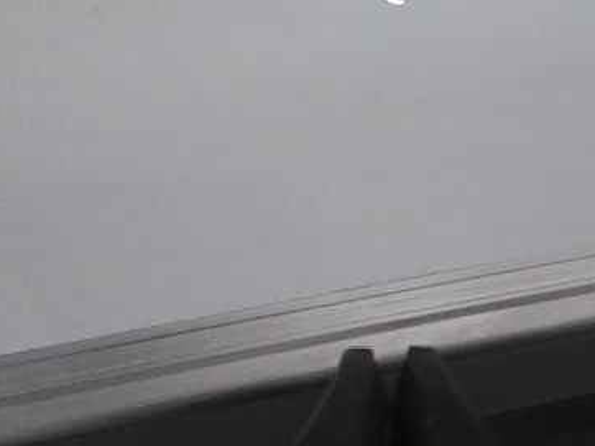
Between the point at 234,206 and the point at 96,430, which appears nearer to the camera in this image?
the point at 96,430

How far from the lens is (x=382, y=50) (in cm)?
20.3

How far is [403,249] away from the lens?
0.648 feet

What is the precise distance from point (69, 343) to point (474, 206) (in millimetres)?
100

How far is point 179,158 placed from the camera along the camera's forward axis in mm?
201

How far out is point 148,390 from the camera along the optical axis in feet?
0.582

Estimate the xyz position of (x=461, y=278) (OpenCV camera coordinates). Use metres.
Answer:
(0.039, 0.013, 0.190)

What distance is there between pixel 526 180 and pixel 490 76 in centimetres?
2.8

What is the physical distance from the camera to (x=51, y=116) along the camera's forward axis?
202 mm

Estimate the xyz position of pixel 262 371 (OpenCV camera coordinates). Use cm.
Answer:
(-0.7, 3.2, 17.9)

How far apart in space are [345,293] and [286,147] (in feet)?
0.128

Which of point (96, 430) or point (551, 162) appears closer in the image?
point (96, 430)

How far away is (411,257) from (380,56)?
5.2cm

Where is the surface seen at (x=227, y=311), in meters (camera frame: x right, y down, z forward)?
(-0.016, 0.021, 0.194)

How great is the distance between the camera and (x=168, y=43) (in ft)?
0.670

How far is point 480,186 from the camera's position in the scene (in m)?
0.199

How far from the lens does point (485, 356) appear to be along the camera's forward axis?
0.592 ft

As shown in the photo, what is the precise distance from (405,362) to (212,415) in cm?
8.3

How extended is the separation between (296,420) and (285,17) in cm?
9.8

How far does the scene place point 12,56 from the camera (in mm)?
204

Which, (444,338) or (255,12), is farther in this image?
(255,12)
